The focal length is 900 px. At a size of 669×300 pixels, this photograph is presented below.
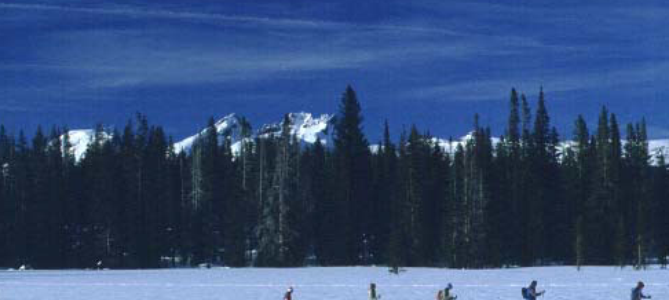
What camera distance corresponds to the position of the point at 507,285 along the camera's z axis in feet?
168

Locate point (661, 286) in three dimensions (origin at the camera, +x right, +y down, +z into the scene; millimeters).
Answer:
(17402, 7286, 47306)

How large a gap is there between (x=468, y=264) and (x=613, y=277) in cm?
2187

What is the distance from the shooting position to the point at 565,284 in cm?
5085

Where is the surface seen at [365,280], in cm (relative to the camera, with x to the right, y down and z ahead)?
(203, 851, 5889)

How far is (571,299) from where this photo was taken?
40092 millimetres

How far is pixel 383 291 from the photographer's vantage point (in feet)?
157

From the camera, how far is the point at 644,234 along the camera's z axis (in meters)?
69.1

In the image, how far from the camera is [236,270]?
261 feet

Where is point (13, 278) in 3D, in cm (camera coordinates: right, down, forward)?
(-2409, 968, 6866)

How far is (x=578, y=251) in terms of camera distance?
69132 mm

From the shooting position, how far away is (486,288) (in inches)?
1924

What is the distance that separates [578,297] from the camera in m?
40.9

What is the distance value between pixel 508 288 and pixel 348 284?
10.2 meters
